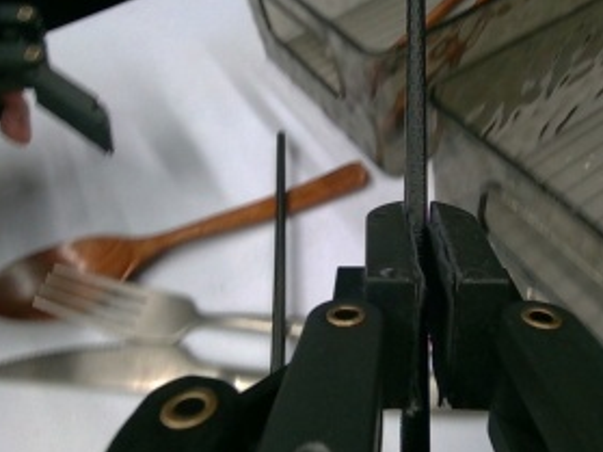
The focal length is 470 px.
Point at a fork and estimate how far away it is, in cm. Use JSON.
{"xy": [145, 314], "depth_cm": 20.9}
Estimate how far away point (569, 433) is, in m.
0.049
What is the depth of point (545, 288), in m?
0.162
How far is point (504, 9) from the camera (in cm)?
19.9
